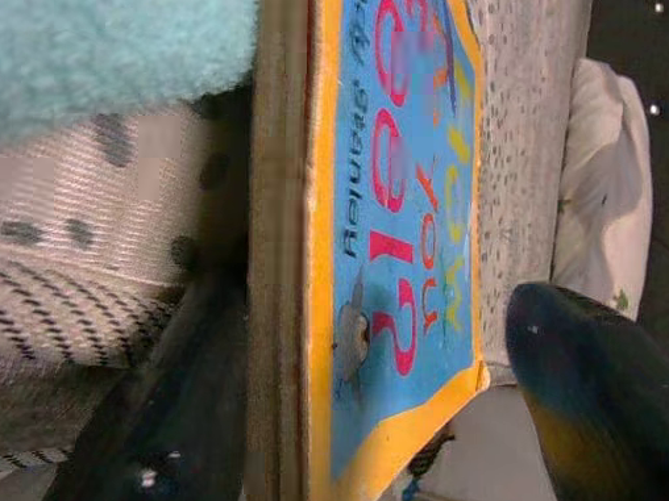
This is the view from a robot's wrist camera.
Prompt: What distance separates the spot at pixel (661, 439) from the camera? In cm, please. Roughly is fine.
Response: approximately 6 centimeters

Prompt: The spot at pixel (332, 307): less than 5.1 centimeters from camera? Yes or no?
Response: no

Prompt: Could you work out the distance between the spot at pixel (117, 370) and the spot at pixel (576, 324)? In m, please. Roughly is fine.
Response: approximately 0.07 meters

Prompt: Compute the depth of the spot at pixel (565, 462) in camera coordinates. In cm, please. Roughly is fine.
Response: approximately 8 centimeters

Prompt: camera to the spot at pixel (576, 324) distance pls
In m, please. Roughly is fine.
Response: approximately 0.08 meters

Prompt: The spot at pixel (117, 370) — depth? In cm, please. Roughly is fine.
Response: approximately 9 centimeters

